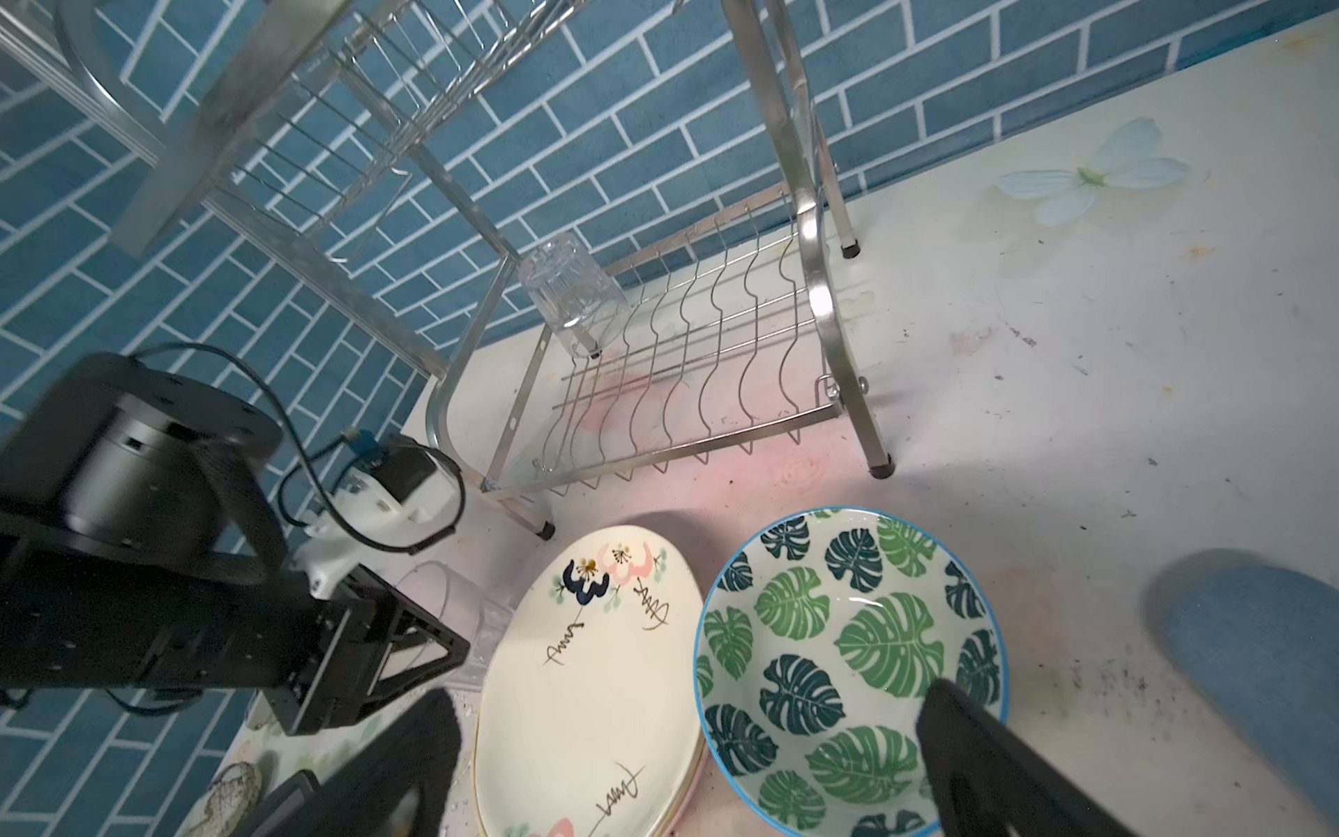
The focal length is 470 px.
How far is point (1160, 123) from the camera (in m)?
0.360
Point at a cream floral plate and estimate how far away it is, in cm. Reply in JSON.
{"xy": [588, 745], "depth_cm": 29.9}
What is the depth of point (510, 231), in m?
0.648
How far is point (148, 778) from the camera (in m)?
0.526
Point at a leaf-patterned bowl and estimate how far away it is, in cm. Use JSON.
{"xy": [844, 612], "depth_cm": 24.2}
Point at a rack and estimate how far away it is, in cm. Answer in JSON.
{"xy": [727, 364], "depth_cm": 46.2}
